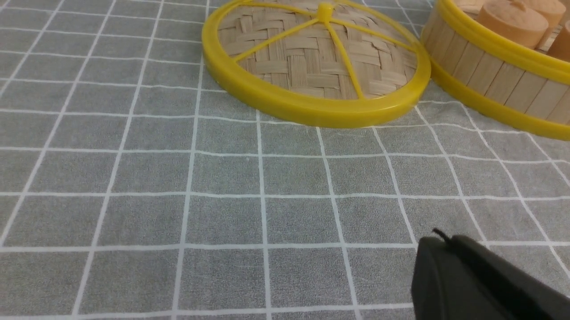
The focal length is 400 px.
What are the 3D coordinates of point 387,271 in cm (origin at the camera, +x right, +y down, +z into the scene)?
(5.8, 6.1, 23.1)

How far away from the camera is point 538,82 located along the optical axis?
0.32 metres

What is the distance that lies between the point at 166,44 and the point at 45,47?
9.8 centimetres

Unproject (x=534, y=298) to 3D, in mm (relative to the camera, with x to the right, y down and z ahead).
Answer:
(53, 28, 86)

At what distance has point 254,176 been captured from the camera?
26.9 centimetres

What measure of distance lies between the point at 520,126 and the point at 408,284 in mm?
208

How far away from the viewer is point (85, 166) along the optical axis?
10.01 inches

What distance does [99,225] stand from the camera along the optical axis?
0.742 ft

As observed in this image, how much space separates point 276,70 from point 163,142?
110mm

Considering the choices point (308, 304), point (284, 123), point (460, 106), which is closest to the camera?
point (308, 304)

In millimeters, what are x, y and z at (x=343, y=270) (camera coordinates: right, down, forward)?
(32, 60, 228)

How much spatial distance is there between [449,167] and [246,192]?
156 mm

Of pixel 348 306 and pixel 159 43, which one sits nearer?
pixel 348 306

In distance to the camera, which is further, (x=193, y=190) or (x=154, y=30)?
(x=154, y=30)

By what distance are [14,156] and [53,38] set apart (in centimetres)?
14.7

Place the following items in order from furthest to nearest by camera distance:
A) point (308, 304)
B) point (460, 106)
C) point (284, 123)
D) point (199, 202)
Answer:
point (460, 106) → point (284, 123) → point (199, 202) → point (308, 304)

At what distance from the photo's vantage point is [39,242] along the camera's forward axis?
0.21 meters

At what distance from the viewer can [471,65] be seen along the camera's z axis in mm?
348

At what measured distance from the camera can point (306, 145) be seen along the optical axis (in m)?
0.30

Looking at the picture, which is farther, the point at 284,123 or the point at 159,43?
the point at 159,43

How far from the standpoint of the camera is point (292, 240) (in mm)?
237

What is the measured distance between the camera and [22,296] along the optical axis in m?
0.19

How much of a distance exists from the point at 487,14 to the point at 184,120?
0.924ft
